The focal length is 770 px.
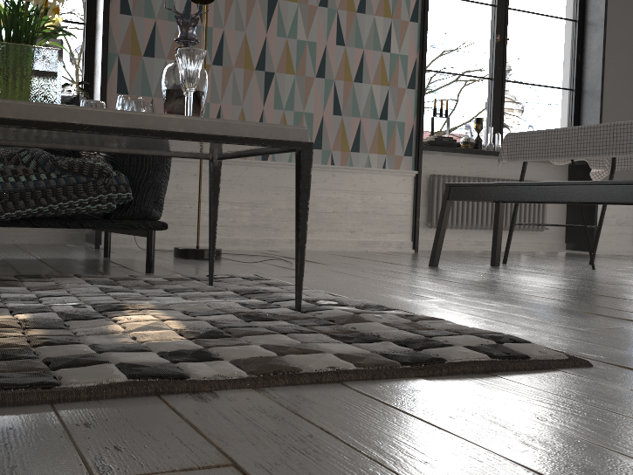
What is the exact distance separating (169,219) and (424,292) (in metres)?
2.44

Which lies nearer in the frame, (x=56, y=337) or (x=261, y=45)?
(x=56, y=337)

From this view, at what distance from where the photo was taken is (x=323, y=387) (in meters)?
1.29

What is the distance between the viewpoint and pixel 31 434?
957 millimetres

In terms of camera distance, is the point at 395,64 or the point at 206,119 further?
the point at 395,64

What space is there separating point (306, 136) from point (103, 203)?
1246 mm

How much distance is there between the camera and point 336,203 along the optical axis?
5.42 metres

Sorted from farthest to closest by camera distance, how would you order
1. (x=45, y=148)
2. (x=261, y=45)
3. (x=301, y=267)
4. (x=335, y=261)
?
(x=261, y=45)
(x=335, y=261)
(x=45, y=148)
(x=301, y=267)

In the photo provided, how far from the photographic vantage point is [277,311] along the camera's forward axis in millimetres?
2025

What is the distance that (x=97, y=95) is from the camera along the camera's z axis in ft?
15.4

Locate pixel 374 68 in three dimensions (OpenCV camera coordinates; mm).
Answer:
(417, -1207, 5506)

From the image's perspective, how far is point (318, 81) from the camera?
5306 millimetres

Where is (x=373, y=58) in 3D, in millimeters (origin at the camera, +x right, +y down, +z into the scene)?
(404, -1279, 5495)

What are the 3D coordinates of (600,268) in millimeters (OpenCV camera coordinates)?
(1708, 186, 4708)

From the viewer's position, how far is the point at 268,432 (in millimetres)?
1008

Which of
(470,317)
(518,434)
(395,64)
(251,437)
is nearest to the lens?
(251,437)

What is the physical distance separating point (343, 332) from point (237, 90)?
141 inches

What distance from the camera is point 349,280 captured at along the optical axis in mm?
3230

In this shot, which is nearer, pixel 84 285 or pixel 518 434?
pixel 518 434

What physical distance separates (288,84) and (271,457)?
4.49 meters

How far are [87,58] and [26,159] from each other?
2030 millimetres

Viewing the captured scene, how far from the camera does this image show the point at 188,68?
7.15 ft

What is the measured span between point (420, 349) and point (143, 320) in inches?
24.7
